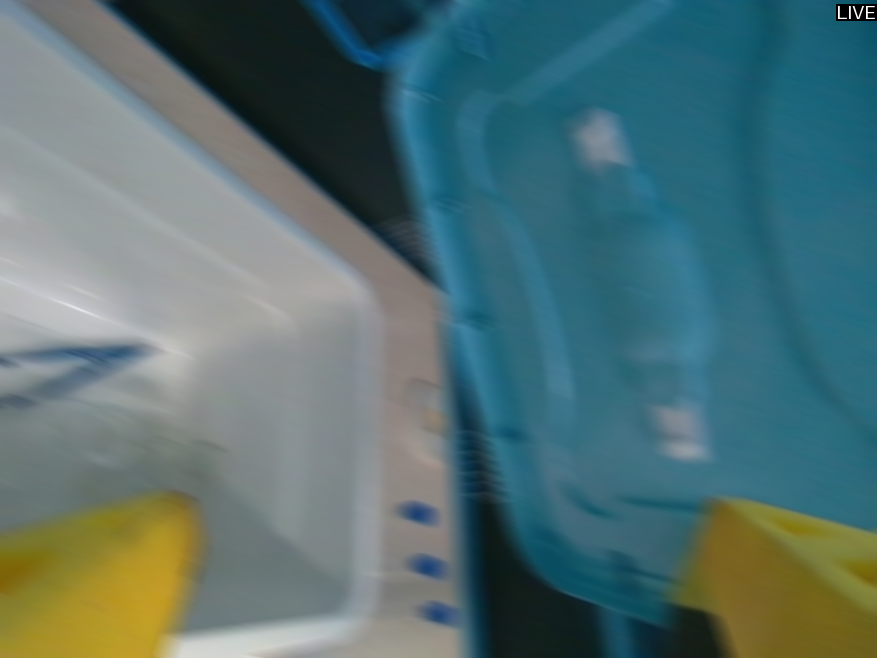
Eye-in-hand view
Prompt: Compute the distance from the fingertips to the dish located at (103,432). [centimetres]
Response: 35.0cm.

